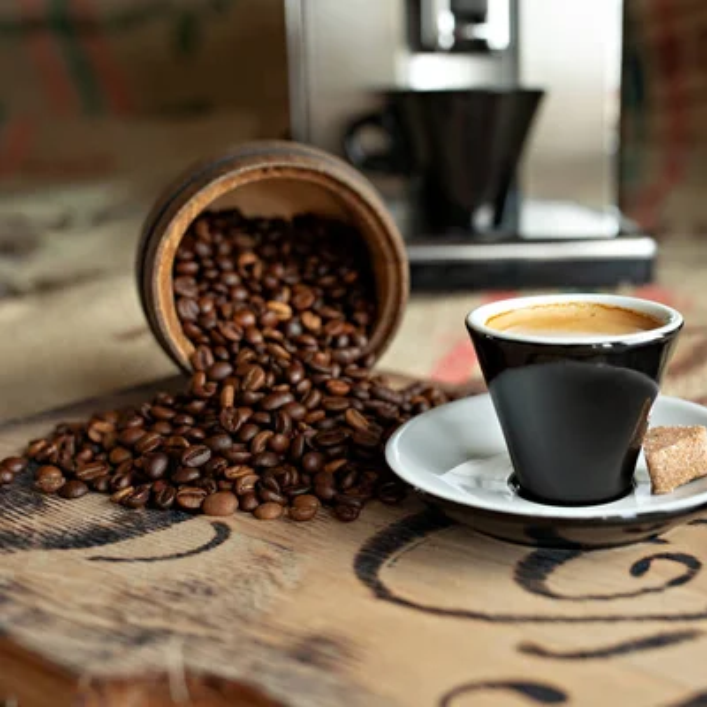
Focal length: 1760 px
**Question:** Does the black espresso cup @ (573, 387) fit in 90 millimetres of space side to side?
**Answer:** Yes

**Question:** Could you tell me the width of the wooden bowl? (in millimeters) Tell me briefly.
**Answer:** That'd be about 95 millimetres.

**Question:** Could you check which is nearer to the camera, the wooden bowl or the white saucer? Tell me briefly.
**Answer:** It looks like the white saucer is nearer.

